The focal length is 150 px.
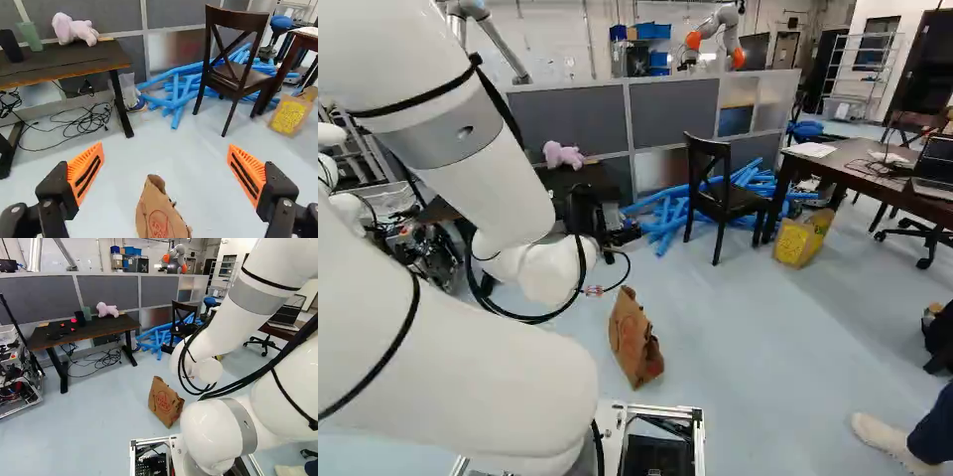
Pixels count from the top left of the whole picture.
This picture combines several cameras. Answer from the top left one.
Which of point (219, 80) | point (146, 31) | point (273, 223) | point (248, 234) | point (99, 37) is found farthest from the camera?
point (146, 31)

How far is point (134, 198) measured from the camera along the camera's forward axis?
0.96m

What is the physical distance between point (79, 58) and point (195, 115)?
1077mm

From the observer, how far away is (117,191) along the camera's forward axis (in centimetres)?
99.7

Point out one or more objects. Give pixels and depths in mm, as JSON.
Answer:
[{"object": "creased brown paper bag", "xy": [162, 225], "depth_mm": 665}]

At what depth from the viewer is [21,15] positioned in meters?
1.09

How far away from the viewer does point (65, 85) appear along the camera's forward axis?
1459 mm

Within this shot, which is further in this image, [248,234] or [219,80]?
[219,80]

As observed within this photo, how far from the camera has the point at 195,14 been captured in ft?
4.93

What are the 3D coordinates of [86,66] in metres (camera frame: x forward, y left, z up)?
(0.870, 0.405, 0.290)

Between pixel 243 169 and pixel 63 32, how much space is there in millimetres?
1375

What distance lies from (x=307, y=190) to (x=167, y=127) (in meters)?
1.07

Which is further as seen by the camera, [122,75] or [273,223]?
[122,75]

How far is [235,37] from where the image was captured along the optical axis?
1823 millimetres

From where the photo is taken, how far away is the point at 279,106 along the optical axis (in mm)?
1253

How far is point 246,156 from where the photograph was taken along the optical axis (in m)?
0.14

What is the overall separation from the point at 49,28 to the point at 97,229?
142.3 centimetres

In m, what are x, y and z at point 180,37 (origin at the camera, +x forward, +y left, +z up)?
(1.590, -0.229, 0.861)
